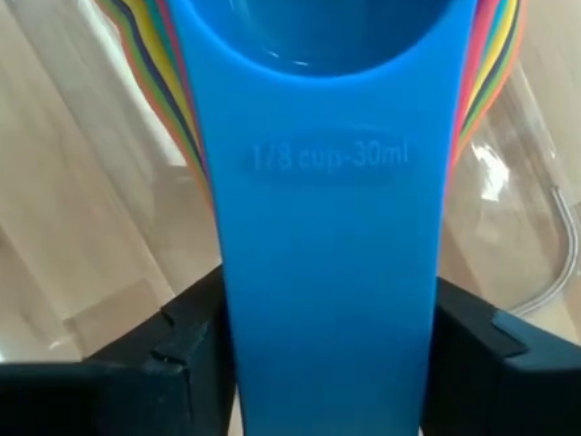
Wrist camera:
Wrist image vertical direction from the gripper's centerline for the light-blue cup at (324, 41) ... Up.
